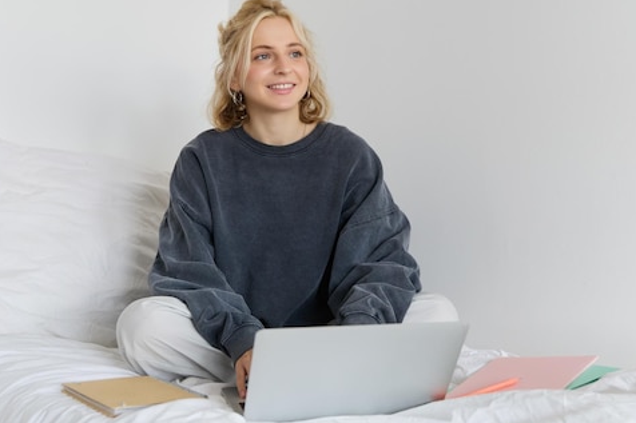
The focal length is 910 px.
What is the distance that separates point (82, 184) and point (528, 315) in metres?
0.93

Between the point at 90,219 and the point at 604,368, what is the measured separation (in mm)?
1034

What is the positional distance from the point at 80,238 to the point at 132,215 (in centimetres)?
14

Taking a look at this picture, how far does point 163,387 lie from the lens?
1.22 m

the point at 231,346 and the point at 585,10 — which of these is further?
the point at 585,10

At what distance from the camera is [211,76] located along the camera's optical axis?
2429mm

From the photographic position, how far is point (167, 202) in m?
1.97

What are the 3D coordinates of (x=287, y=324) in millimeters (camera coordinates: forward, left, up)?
(1613, 53, -201)

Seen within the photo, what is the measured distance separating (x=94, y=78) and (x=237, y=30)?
58 centimetres

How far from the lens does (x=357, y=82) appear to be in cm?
209

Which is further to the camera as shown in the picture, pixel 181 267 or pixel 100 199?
pixel 100 199

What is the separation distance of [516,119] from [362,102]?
0.46 meters

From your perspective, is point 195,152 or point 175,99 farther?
point 175,99

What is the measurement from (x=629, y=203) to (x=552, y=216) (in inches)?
6.3

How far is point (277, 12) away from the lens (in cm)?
171

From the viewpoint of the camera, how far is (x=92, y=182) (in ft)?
6.21

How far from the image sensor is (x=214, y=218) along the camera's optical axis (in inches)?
63.4

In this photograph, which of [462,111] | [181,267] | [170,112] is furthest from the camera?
[170,112]

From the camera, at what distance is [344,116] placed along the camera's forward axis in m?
2.13

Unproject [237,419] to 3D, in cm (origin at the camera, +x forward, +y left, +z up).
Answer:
(102, 9, -23)

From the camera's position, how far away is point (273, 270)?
1610 millimetres

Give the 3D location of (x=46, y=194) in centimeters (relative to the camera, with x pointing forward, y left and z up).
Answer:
(181, 54, 3)

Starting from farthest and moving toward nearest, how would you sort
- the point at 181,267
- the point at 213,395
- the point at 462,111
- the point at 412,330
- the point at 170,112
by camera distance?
1. the point at 170,112
2. the point at 462,111
3. the point at 181,267
4. the point at 213,395
5. the point at 412,330
